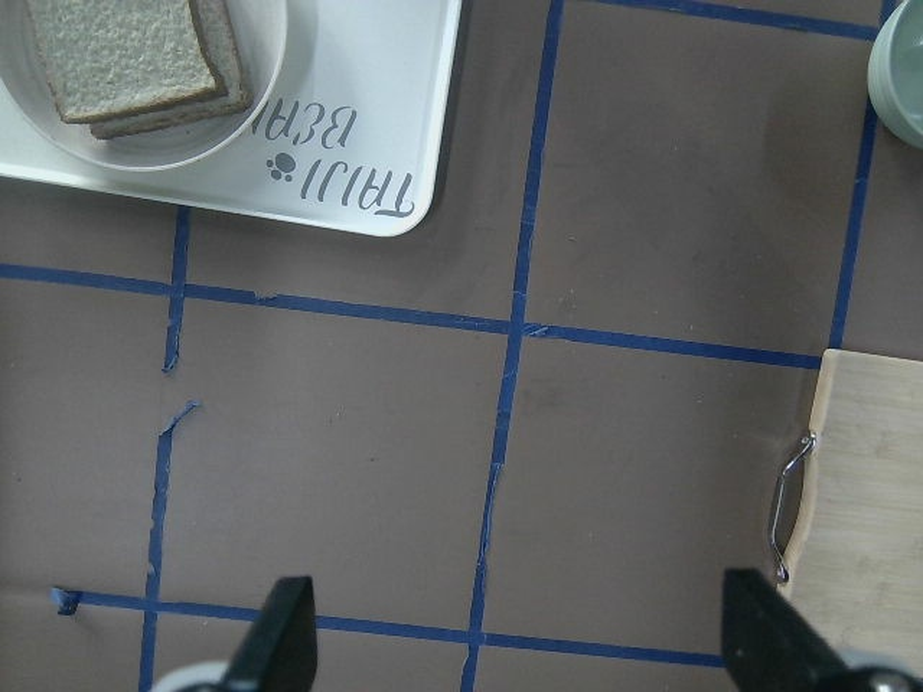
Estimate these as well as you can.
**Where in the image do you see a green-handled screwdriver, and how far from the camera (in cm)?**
I don't see any green-handled screwdriver in this image.

**Where in the image do you see any bread, and how far from the camera (in cm)?**
[114, 51], 41.9 centimetres

